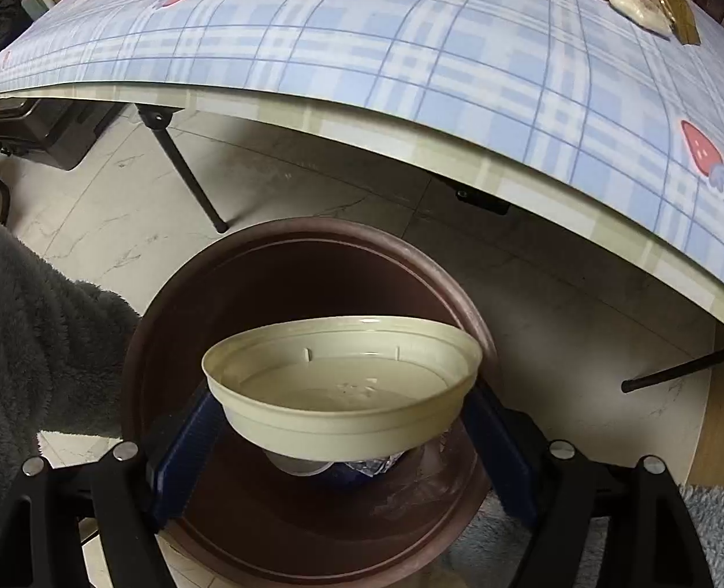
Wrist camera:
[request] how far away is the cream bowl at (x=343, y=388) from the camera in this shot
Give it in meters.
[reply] 0.120
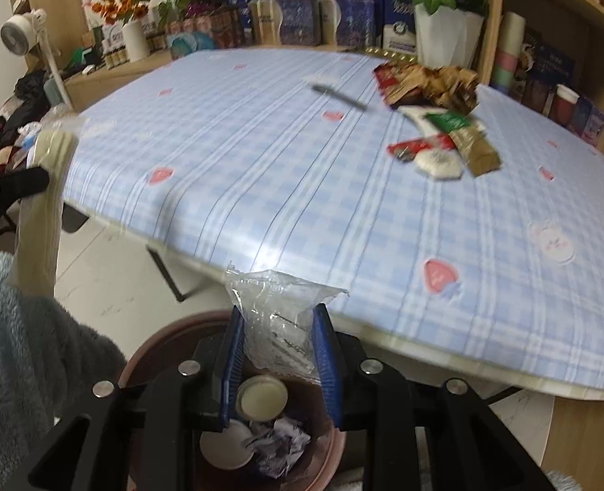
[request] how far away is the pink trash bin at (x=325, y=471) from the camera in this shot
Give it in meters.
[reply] 0.210
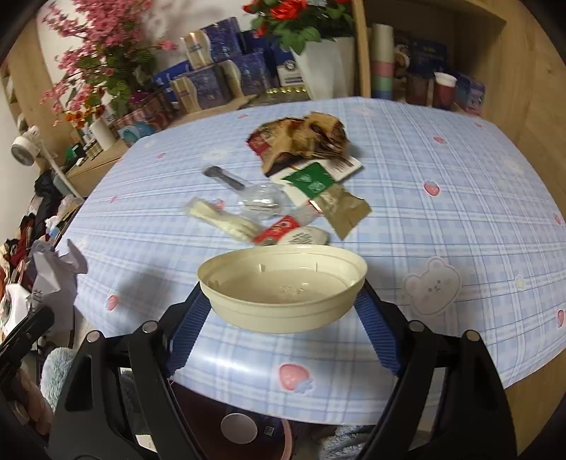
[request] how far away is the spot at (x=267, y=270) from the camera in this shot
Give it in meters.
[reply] 0.133
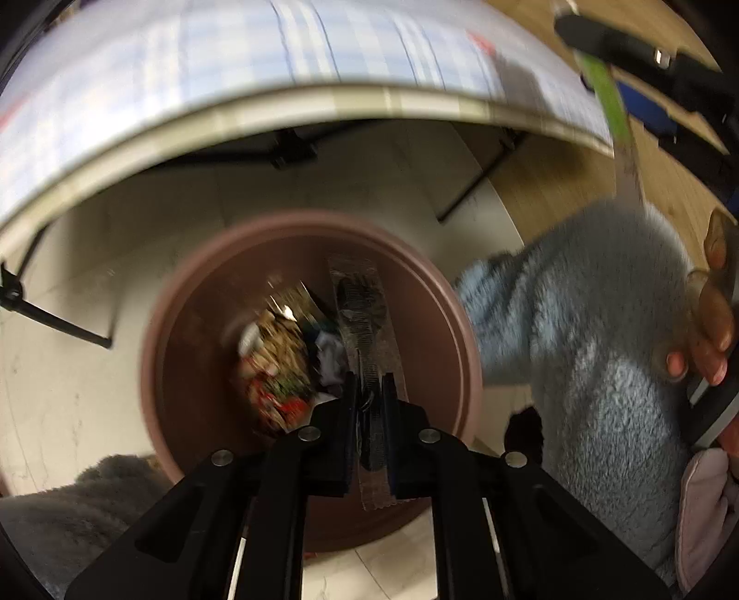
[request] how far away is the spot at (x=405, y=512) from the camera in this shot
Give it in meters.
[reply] 0.172
